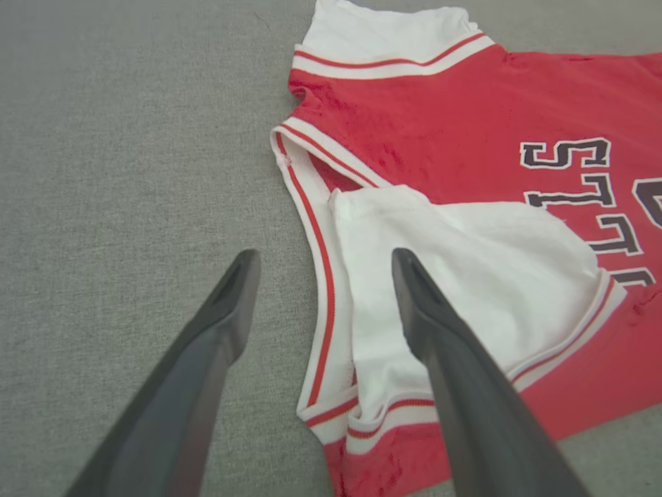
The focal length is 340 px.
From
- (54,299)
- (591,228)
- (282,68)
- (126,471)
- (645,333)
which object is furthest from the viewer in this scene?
(282,68)

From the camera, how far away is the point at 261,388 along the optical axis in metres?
0.155

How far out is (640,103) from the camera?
266 mm

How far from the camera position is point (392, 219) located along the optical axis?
177 mm

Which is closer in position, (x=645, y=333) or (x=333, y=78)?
(x=645, y=333)

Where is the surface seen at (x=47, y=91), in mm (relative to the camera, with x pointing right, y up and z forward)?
(-198, 110, 215)

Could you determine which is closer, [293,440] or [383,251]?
[293,440]

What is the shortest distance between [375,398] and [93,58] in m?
0.300

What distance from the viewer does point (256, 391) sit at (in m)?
0.154

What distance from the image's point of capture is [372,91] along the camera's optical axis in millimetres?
229

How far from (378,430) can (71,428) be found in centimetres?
13.3

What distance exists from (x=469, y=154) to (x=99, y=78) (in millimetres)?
262

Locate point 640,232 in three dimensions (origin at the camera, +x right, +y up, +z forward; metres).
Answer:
(0.190, 0.010, 0.209)

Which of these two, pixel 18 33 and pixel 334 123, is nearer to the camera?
pixel 334 123

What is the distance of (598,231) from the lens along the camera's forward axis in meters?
0.205

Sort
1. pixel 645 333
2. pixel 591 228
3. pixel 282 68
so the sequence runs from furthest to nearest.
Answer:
1. pixel 282 68
2. pixel 591 228
3. pixel 645 333

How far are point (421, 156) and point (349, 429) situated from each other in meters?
0.159

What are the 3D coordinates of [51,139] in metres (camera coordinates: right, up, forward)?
(-0.176, 0.069, 0.197)

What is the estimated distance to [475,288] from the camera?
0.167 meters

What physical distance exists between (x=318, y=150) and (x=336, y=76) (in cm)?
7.0

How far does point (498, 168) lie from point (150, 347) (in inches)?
8.79

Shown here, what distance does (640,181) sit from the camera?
0.746 feet

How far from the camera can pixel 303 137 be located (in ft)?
0.619
